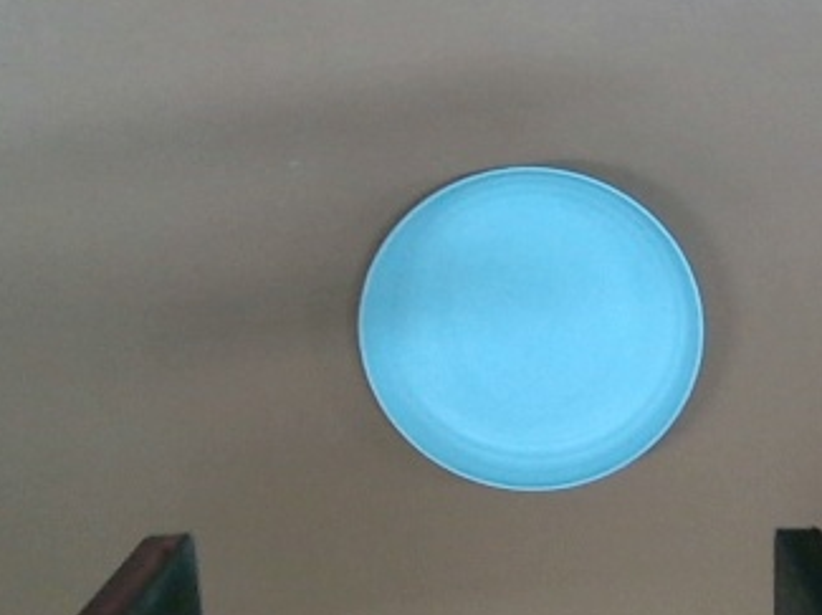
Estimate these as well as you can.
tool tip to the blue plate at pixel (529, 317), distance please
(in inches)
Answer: About 16.8 in
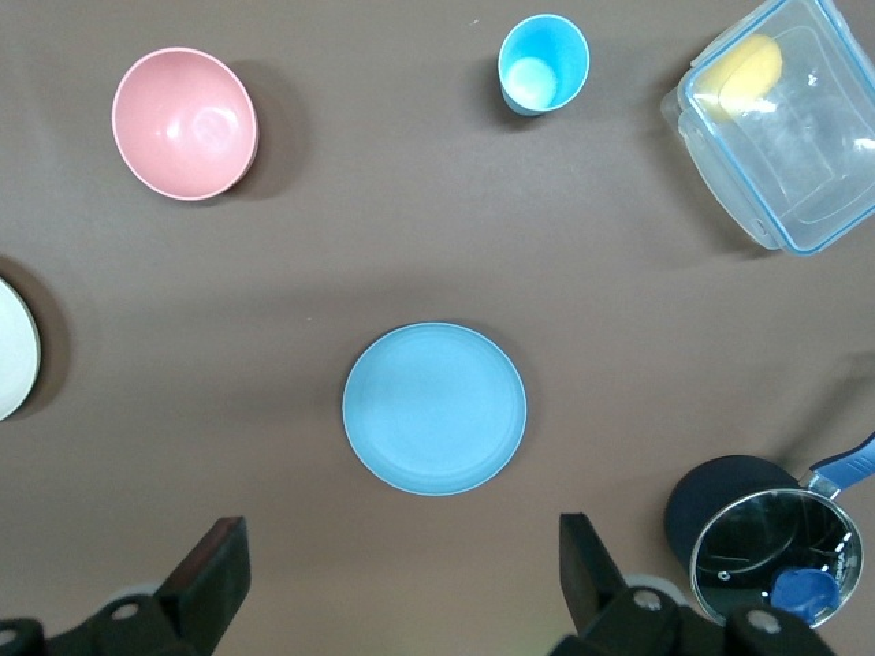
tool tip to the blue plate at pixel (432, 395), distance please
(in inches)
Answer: About 16.9 in
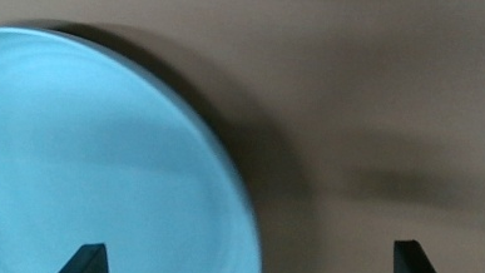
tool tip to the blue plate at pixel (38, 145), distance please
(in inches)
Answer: About 5.9 in
